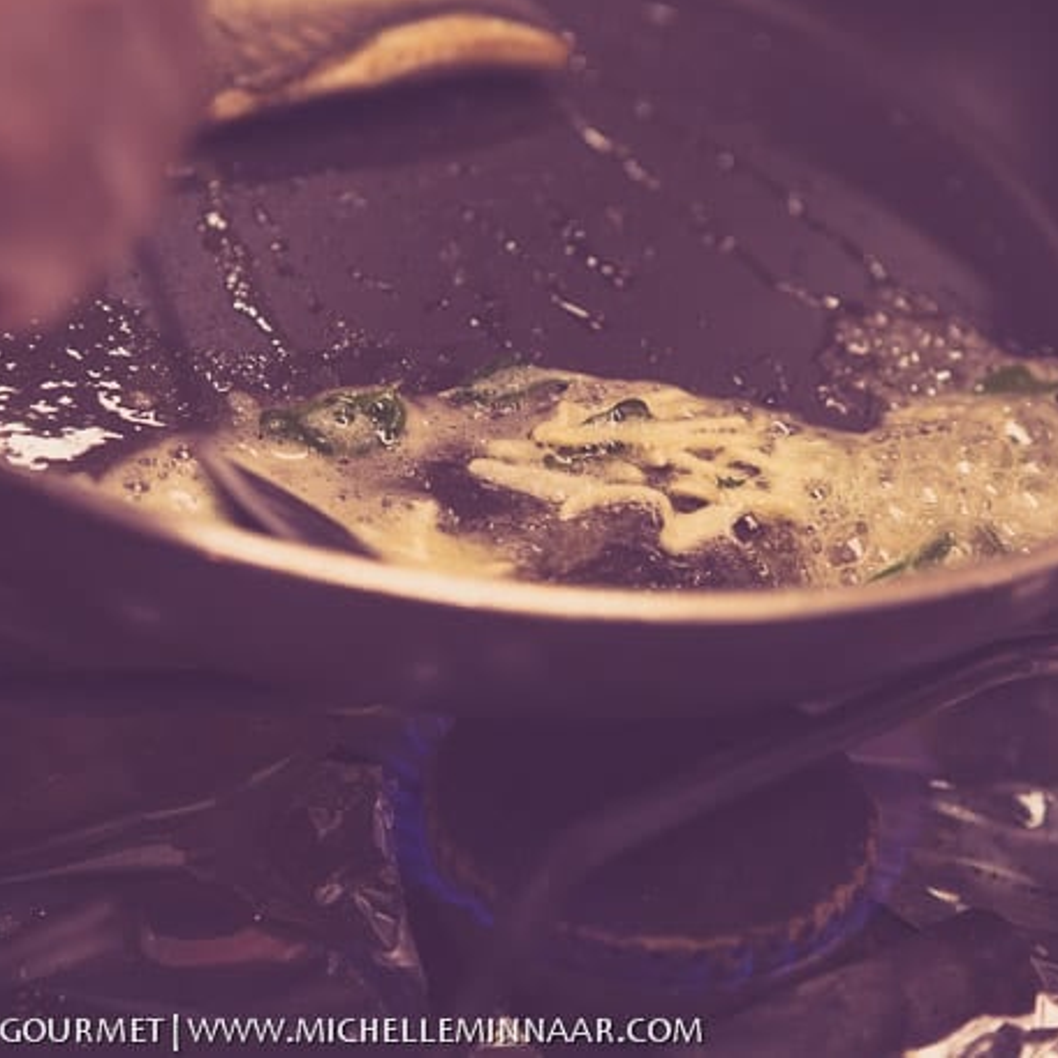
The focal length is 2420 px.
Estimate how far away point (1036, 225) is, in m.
0.517
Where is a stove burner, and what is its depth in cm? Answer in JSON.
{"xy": [665, 885], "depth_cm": 37.4}
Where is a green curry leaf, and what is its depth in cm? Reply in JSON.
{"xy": [341, 422], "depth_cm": 40.8}
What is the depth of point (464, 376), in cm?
43.5
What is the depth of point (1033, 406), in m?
0.450
